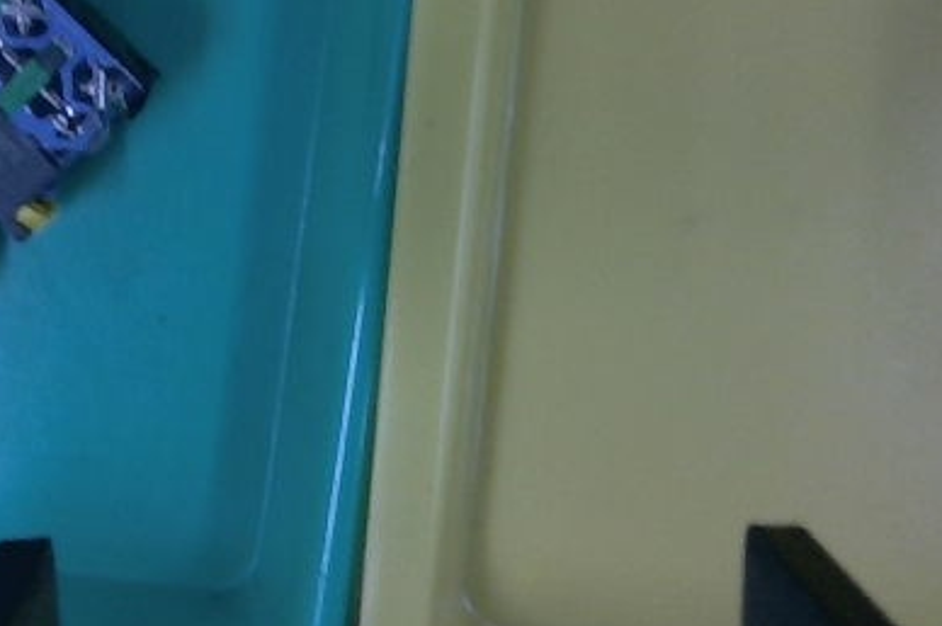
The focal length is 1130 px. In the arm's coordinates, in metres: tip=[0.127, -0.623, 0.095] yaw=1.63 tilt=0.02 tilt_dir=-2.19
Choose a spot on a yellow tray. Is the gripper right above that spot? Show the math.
Yellow tray: pixel (736, 209)
Where the gripper would land: (374, 417)
Offset right in the image ≈ 0.081 m
Offset up in the image ≈ 0.034 m
Image right, in the arm's axes = (cos(yaw), sin(yaw)) = (cos(1.63), sin(1.63)) = (-0.059, 0.998)
Image up, in the arm's axes = (-sin(yaw), cos(yaw)) = (-0.998, -0.059)
Move = offset right · image right + offset up · image up = 0.081 · (-0.059, 0.998) + 0.034 · (-0.998, -0.059) = (-0.039, 0.079) m
Target = tip + move = (0.127, -0.623) + (-0.039, 0.079) = (0.088, -0.544) m
Length of the move = √((-0.039)² + 0.079²) = 0.088 m
Lined up (within 0.02 m)? 0.088 ≥ 0.02, so no
